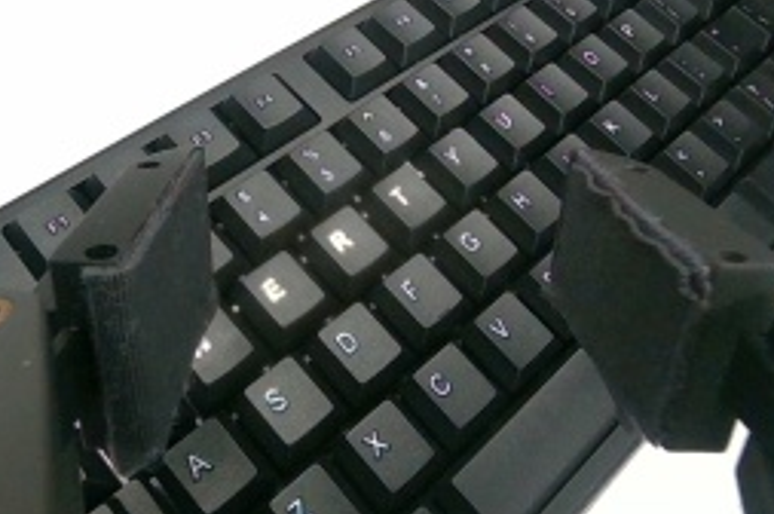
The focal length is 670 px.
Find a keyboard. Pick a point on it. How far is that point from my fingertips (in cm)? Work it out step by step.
Where the fingertips would meet: pixel (369, 231), depth ≈ 10.8 cm
Keyboard: pixel (723, 38), depth ≈ 19.5 cm
Forward = object depth - fingertip depth = 19.5 - 10.8 = 8.7 cm
Right of the fingertips ≈ 10.9 cm
Down from the fingertips ≈ -6.1 cm
Distance = sqrt(forward^2 + right^2 + down^2) = sqrt(8.7^2 + 10.9^2 + (-6.1)^2) = 15.2 cm
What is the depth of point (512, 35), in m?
0.183
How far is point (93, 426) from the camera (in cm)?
8.0
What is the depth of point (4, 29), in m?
0.189
